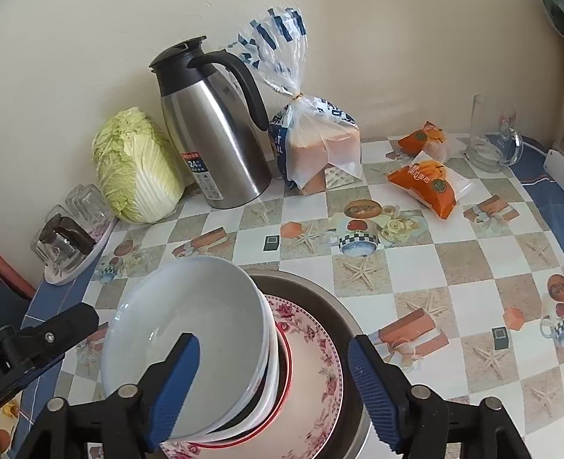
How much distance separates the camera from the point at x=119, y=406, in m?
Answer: ~0.056 m
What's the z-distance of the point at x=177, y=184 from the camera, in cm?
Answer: ~45.5 cm
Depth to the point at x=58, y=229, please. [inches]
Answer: ~16.2 in
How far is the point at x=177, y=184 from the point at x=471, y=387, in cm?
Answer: ~51.6 cm
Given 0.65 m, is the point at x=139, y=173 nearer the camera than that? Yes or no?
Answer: Yes
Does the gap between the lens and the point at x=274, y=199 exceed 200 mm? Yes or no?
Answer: Yes
